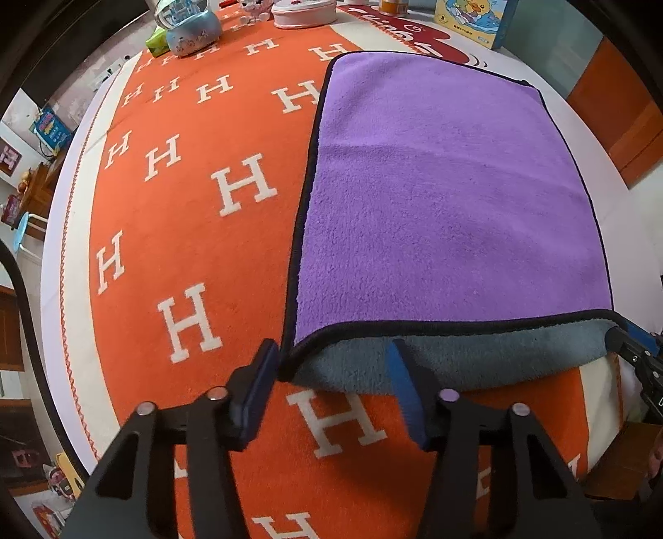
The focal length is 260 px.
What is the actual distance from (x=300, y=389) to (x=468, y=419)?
10.2cm

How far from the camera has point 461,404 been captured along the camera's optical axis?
6.8cm

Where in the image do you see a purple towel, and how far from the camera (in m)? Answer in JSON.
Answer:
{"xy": [448, 199], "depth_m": 0.156}

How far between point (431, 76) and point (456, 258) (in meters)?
0.21

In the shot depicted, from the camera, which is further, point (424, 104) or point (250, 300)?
point (424, 104)

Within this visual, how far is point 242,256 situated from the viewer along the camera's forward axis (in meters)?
0.16

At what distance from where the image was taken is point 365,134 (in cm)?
17.2

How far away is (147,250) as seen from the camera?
0.561ft

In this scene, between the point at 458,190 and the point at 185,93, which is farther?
the point at 185,93

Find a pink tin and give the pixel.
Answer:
(302, 13)

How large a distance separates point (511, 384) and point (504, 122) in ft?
0.78

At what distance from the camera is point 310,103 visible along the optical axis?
0.634ft

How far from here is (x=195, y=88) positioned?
0.22 meters

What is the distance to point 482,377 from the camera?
0.405 feet

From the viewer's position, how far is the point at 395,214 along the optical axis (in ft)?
0.51

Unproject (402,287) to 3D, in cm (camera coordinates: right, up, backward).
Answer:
(4.2, -0.4, -14.4)

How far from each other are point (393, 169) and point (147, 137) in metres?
0.28

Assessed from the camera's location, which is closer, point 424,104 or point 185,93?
point 424,104

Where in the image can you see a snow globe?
(191, 25)

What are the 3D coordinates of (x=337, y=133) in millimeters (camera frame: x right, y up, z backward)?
(5, 114, -174)
